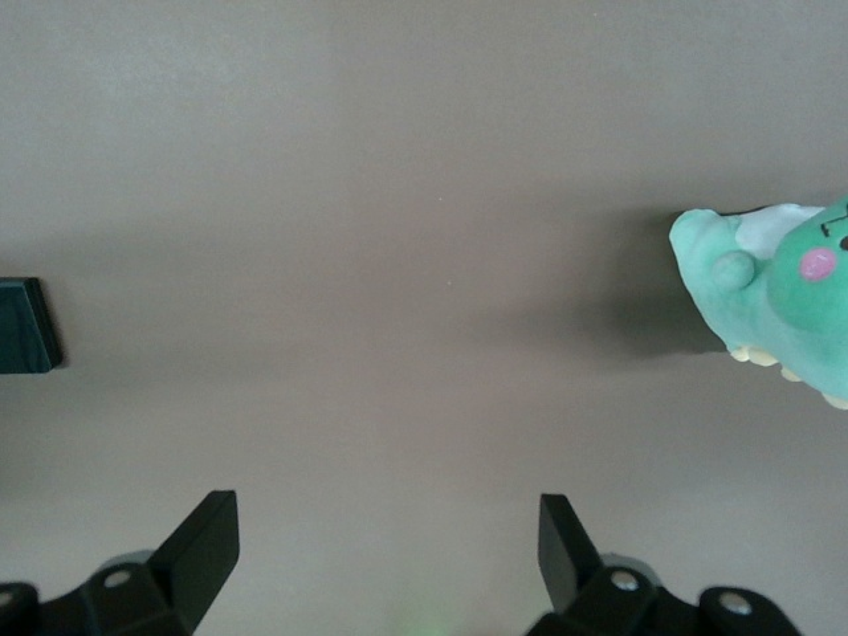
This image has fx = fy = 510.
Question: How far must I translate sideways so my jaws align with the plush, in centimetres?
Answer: 22.3 to the right

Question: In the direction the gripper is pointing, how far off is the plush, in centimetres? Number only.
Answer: 16.2

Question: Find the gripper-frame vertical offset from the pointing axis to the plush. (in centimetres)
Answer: 7.1 up

